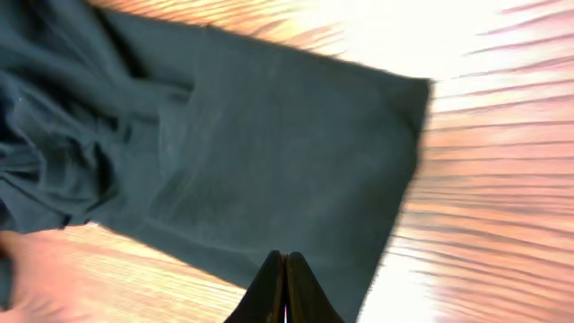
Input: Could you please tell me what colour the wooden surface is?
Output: The wooden surface is a light orange-brown.
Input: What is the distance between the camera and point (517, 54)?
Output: 14.8 cm.
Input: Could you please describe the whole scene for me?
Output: A piece of dark fabric lies spread out on a wooden surface with visible grain, and it is bunched and folded towards the left side. Light reflects off the wood on the right. The dark tip of what looks like the gripper pokes in at the bottom edge of the picture.
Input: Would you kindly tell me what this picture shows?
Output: It shows a dark, partly crumpled piece of fabric lying on a wooden surface, with a dark pointed tip at the bottom edge.
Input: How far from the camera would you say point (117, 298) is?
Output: 31.6 cm.
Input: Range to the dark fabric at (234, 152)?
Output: 22.5 cm.
